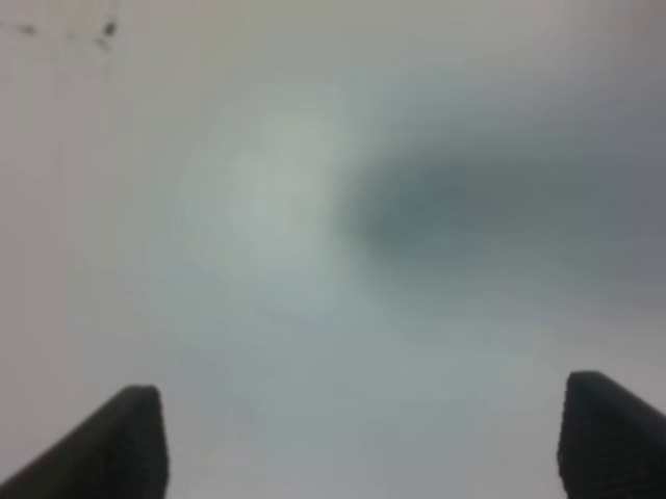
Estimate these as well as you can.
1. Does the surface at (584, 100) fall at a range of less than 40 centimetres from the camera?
Yep.
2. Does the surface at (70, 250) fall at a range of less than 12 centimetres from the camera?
Nope.
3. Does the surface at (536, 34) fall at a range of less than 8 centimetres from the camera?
Nope.
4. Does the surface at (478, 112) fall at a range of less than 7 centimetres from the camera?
Nope.
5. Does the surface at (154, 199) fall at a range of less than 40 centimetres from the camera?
Yep.
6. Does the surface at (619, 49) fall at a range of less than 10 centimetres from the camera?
Nope.
